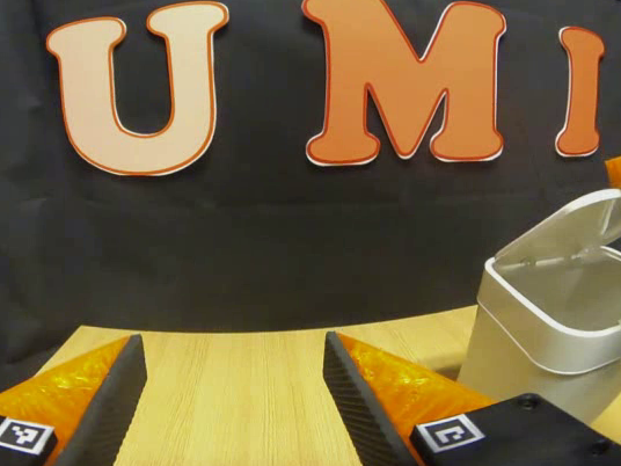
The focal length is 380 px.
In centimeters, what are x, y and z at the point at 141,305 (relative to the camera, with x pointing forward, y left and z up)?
(64.0, 30.9, -16.6)

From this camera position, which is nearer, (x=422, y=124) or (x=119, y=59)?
(x=119, y=59)

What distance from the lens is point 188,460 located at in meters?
0.402

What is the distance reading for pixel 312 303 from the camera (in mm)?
688

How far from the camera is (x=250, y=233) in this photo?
0.604 meters

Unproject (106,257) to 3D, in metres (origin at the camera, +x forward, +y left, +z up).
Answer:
(0.588, 0.358, -0.061)

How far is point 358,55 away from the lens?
0.501 m

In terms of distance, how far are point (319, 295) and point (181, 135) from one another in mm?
401

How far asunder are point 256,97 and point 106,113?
0.779 feet

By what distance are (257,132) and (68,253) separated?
1.381ft

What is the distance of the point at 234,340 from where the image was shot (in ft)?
2.304

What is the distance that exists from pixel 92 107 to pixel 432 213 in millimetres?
609

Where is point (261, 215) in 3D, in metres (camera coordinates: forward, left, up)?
(0.592, 0.079, 0.032)

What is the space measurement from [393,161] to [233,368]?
488mm

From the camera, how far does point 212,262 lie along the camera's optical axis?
2.029 feet

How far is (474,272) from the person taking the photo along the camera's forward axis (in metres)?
0.715

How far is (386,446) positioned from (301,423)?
0.495 meters

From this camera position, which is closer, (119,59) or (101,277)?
(119,59)

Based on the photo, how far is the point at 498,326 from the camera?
34.3 cm

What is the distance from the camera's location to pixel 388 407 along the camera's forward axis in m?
0.099

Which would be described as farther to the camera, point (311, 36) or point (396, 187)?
point (396, 187)
